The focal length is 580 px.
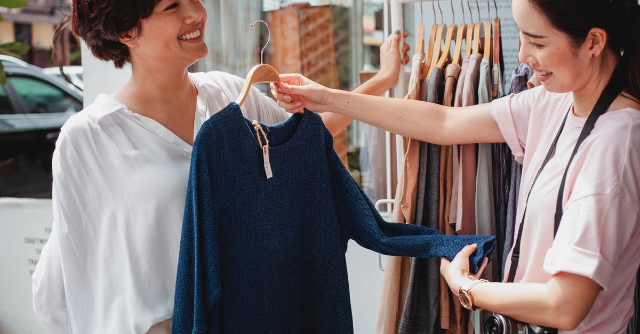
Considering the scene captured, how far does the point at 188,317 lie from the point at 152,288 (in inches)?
8.3

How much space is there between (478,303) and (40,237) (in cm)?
241

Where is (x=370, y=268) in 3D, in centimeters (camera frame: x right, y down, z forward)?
(22, 45, 256)

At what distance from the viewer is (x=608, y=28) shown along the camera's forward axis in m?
1.19

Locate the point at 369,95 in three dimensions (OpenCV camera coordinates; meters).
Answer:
(0.15, -0.21, 1.72)

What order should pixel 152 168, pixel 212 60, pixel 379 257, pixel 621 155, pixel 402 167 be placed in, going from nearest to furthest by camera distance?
1. pixel 621 155
2. pixel 152 168
3. pixel 402 167
4. pixel 379 257
5. pixel 212 60

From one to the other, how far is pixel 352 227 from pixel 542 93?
605 millimetres

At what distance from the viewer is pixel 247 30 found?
9.52ft

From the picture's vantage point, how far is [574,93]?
1280 mm

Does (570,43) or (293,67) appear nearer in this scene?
(570,43)

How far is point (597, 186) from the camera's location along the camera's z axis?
1148mm

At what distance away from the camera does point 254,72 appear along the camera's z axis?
1.43 meters

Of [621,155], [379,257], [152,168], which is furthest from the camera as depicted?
[379,257]

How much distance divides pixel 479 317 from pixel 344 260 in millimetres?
546

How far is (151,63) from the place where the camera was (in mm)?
1477

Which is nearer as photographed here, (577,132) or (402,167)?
(577,132)

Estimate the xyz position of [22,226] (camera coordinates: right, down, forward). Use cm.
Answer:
(-152, 30, 296)

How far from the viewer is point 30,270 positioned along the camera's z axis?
296cm

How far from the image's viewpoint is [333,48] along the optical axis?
10.2ft

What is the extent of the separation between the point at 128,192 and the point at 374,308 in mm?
1498

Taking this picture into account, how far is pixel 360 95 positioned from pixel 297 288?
58 centimetres

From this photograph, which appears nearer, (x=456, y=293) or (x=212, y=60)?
(x=456, y=293)

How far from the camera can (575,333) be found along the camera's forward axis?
124cm
